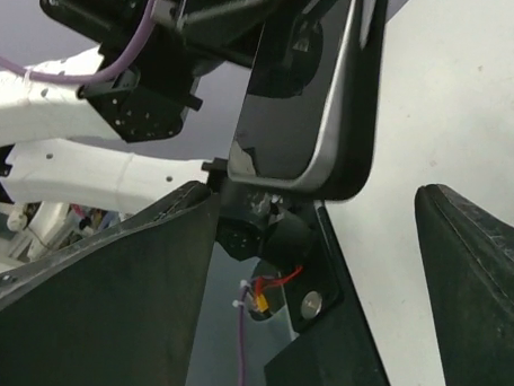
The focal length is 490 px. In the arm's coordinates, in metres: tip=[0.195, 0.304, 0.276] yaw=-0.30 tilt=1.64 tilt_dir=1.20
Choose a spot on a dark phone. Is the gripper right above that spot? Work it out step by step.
Dark phone: at (302, 143)
Where the gripper would land: (314, 191)
Offset right in the image ≈ 0.009 m, ignoring height (the point only appears left of the landing spot because of the viewpoint)
Offset up in the image ≈ 0.006 m
Image right, in the arm's axes = (cos(yaw), sin(yaw)) = (cos(-0.30), sin(-0.30)) = (0.955, -0.296)
Image up, in the arm's axes = (-sin(yaw), cos(yaw)) = (0.296, 0.955)
Move = offset right * image right + offset up * image up = 0.009 * (0.955, -0.296) + 0.006 * (0.296, 0.955) = (0.010, 0.003) m
Target = tip + move = (0.195, 0.304) + (0.010, 0.003) = (0.205, 0.307) m
Distance to move = sqrt(0.010^2 + 0.003^2) = 0.010 m
Lined up (within 0.02 m)? 0.010 < 0.02, so yes
